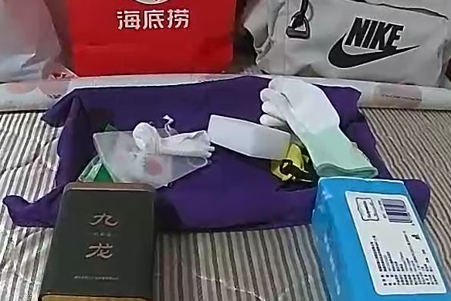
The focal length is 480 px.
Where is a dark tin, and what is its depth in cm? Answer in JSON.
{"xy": [100, 262], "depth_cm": 32.9}
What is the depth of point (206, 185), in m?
0.48
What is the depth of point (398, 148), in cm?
55.5
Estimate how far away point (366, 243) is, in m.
0.35
